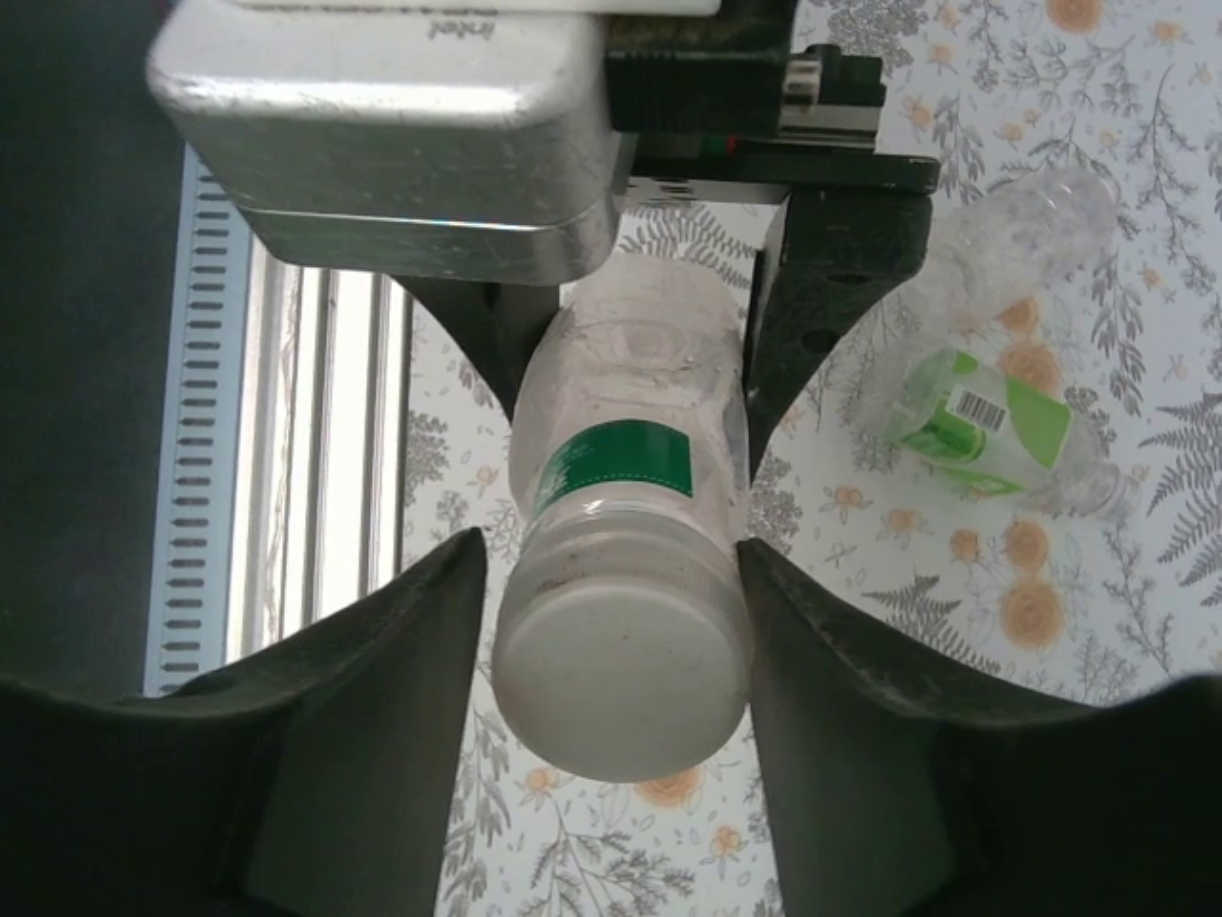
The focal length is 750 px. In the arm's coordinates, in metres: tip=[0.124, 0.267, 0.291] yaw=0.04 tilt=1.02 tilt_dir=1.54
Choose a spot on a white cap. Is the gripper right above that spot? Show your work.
White cap: pixel (619, 669)
Spot straight below the gripper: (605, 552)
Offset right in the image ~ -0.002 m
Offset up in the image ~ -0.017 m
Image right, in the arm's axes = (cos(yaw), sin(yaw)) = (cos(0.04), sin(0.04)) = (0.999, 0.040)
Image up, in the arm's axes = (-sin(yaw), cos(yaw)) = (-0.040, 0.999)
Move = offset right * image right + offset up * image up = -0.002 * (0.999, 0.040) + (-0.017) * (-0.040, 0.999) = (-0.001, -0.017) m
Goal = tip + move = (0.124, 0.267) + (-0.001, -0.017) = (0.123, 0.250) m
Length of the move = sqrt((-0.001)**2 + (-0.017)**2) = 0.017 m
Lined up (within 0.02 m)? 0.017 < 0.02, so yes
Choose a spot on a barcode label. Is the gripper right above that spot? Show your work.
Barcode label: pixel (986, 421)
Spot straight below the gripper: (605, 552)
Offset right in the image ~ 0.224 m
Offset up in the image ~ 0.076 m
Image right, in the arm's axes = (cos(yaw), sin(yaw)) = (cos(0.04), sin(0.04)) = (0.999, 0.040)
Image up, in the arm's axes = (-sin(yaw), cos(yaw)) = (-0.040, 0.999)
Move = offset right * image right + offset up * image up = 0.224 * (0.999, 0.040) + 0.076 * (-0.040, 0.999) = (0.221, 0.085) m
Goal = tip + move = (0.124, 0.267) + (0.221, 0.085) = (0.345, 0.352) m
Length of the move = sqrt(0.221**2 + 0.085**2) = 0.237 m
Lined up (within 0.02 m)? 0.237 >= 0.02, so no
